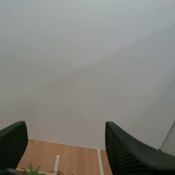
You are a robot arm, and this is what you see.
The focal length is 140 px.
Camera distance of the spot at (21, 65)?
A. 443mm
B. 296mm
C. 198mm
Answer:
A
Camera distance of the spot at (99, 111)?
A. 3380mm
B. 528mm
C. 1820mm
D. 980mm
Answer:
B
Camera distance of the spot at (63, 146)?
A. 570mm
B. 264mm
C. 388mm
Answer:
A
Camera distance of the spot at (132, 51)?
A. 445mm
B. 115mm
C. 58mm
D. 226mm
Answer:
A
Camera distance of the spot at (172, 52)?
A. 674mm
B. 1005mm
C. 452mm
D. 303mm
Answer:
C
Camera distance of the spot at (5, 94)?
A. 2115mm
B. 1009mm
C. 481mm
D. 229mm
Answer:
C
